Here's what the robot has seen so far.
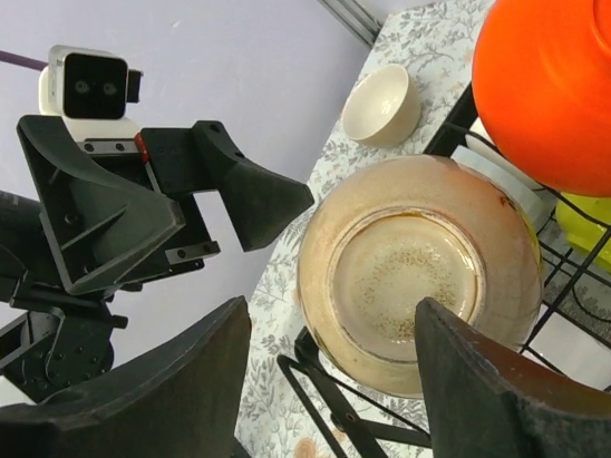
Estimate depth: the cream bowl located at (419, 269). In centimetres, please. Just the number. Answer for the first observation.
17.6
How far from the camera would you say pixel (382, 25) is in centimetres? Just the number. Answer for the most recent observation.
85.7
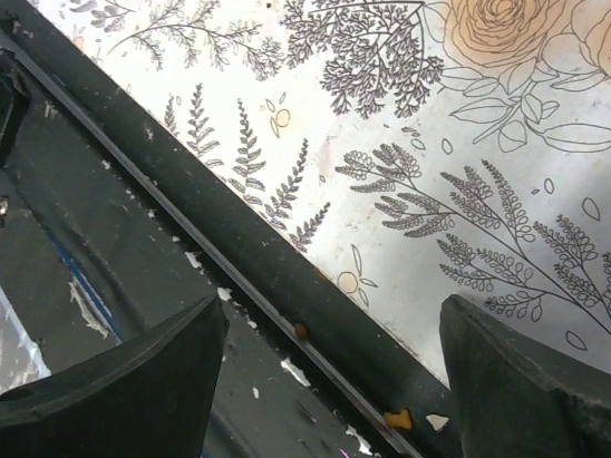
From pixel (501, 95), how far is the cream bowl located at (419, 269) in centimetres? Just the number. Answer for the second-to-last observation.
7.8
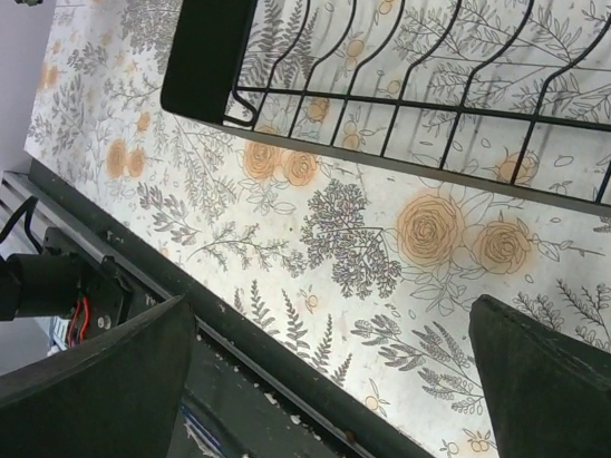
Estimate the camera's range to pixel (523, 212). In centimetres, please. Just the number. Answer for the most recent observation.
22.6
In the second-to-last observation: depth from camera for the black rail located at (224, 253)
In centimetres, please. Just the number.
21.9
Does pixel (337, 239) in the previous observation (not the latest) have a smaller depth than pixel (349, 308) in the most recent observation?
Yes
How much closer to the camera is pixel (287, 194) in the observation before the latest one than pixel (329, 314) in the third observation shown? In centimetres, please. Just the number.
10.4
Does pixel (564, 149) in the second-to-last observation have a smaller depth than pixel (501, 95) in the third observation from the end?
Yes
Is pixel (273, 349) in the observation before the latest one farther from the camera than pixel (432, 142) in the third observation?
No
